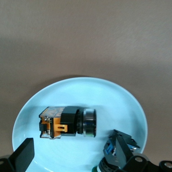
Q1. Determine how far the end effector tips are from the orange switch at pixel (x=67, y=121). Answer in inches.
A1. Roughly 1.0 in.

